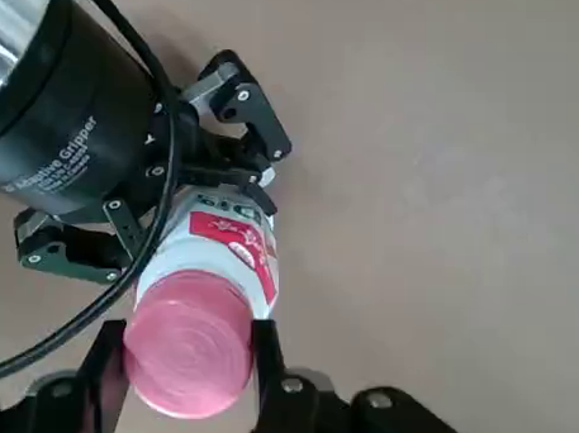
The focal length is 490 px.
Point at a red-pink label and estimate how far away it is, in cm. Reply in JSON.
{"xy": [238, 236], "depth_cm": 19.2}
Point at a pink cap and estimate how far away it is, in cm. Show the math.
Location: (188, 336)
Edges: (186, 418), (190, 271)
Size in the image = √((190 - 186)² + (418 - 271)²) = 147 px
Physical size ≈ 4.2 cm
Depth = focal length × physical size / size in the image = 490 × 4.2 / 147 = 14.0 cm
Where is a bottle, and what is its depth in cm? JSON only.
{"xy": [210, 280], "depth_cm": 15.2}
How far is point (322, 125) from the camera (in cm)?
33.0
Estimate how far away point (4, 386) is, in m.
0.366
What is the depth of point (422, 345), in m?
0.350
